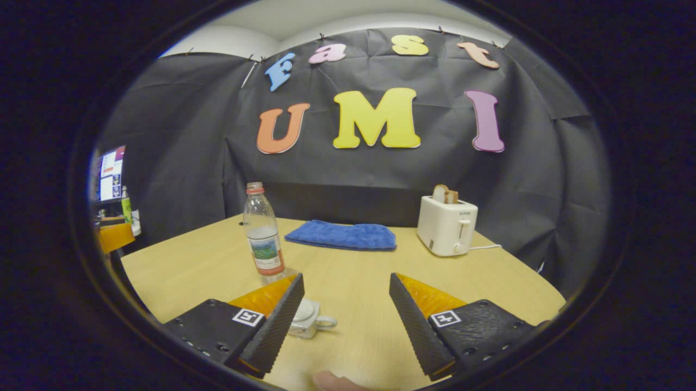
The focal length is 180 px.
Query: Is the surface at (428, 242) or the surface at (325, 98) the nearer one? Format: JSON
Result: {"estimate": "surface at (428, 242)"}
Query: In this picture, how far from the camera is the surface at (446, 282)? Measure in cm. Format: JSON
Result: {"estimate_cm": 30.6}
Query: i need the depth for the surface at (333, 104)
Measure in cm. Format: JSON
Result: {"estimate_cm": 66.0}
